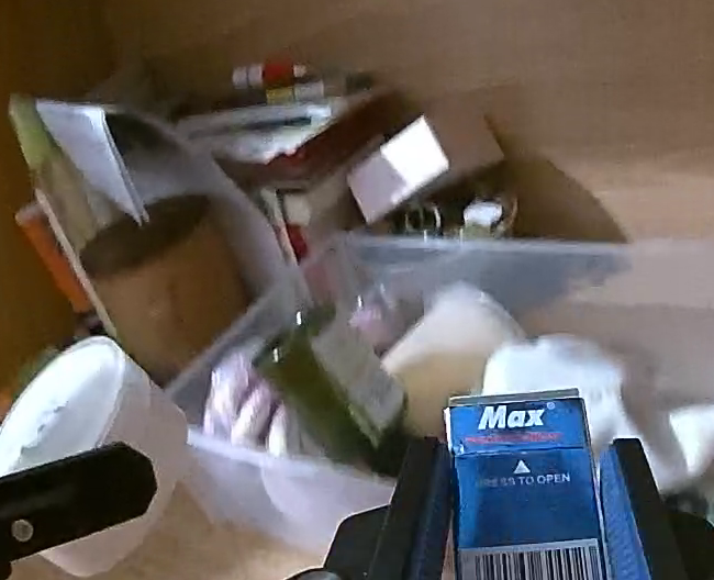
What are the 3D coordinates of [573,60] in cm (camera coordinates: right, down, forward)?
(12.6, -13.9, 37.7)

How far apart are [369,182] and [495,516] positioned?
0.323m

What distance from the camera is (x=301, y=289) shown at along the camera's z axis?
14.61 inches

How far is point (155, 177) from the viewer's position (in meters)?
0.450

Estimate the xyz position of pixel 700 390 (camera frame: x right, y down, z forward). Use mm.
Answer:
(165, 50, 296)

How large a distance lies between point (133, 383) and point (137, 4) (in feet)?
1.557

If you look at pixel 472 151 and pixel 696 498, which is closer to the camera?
pixel 696 498

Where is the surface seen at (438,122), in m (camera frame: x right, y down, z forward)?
(0.046, -0.099, 0.391)

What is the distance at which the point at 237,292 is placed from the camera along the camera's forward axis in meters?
0.440

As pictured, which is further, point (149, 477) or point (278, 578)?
point (278, 578)

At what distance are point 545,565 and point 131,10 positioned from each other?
0.578 m

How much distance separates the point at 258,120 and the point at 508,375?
0.832 ft

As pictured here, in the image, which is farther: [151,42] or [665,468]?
[151,42]

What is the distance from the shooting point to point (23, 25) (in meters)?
0.499

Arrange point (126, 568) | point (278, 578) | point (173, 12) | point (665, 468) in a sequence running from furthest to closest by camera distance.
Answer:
1. point (173, 12)
2. point (126, 568)
3. point (278, 578)
4. point (665, 468)

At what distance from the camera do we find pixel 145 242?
0.403 meters

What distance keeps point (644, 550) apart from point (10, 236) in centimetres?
54.0

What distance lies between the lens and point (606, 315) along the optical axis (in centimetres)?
31.6

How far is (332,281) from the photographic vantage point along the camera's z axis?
1.284 ft

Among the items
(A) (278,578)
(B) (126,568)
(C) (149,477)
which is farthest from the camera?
(B) (126,568)

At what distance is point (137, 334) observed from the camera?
411 mm

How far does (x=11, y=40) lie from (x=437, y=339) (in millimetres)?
448

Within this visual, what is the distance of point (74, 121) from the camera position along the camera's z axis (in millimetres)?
374
